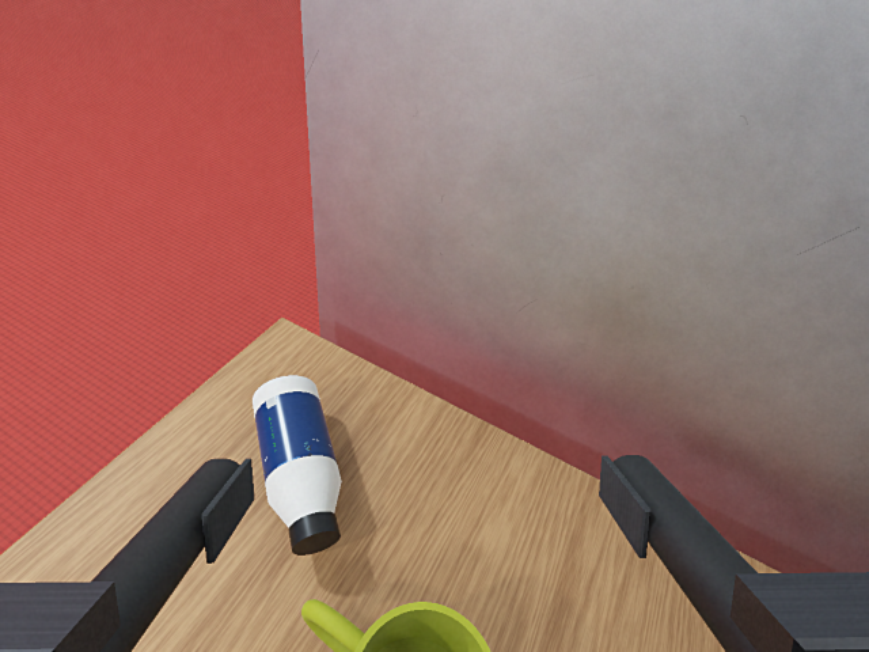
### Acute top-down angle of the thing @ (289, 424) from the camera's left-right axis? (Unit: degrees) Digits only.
69

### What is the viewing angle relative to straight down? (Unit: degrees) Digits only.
45

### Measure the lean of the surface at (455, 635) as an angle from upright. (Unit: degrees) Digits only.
0

